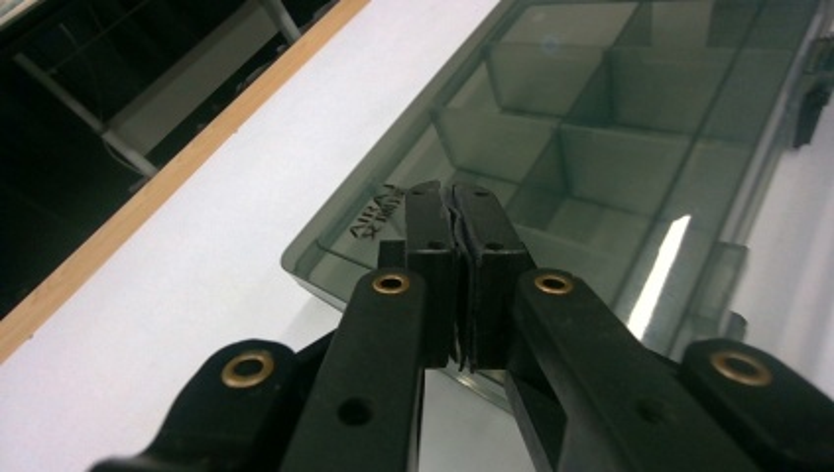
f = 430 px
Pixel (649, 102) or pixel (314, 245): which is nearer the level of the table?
pixel (649, 102)

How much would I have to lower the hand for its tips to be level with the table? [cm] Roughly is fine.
7 cm

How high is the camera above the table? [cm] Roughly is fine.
15 cm

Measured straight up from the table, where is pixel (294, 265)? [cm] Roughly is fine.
5 cm

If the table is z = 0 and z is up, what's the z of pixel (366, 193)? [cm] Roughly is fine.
4 cm

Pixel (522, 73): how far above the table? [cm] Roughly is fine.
3 cm

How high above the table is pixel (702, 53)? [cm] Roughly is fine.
4 cm

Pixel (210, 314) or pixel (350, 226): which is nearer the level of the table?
pixel (210, 314)

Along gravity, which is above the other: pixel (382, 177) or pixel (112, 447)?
pixel (382, 177)

